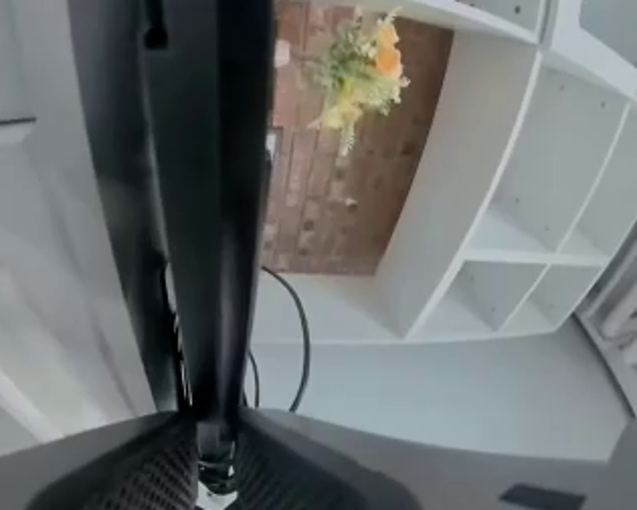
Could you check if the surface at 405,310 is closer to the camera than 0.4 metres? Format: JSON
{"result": false}
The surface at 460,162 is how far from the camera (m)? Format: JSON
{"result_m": 0.608}
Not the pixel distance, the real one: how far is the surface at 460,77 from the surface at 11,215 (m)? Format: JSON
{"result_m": 0.731}
